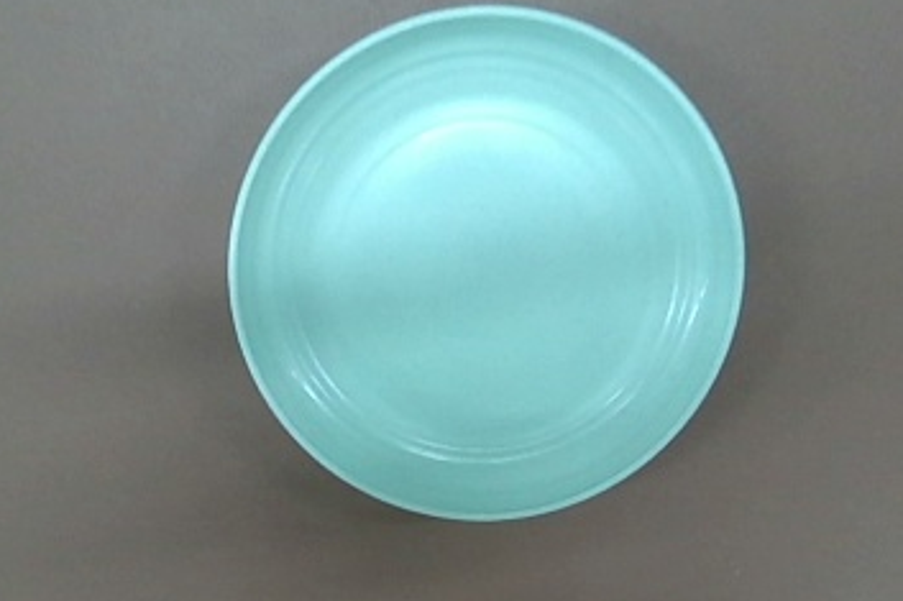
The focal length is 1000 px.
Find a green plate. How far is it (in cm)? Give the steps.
Position in the image: (487, 251)
Edge pixels: (231, 263), (743, 263)
Size in the image = 743 - 231 = 512 px
Real size ≈ 19.6 cm
Distance from the camera = focal length * real size / size in the image = 1000 * 19.6 / 512 = 38.3 cm
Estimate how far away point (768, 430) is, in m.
0.430
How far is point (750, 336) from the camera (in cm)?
41.6
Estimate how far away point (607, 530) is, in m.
0.443
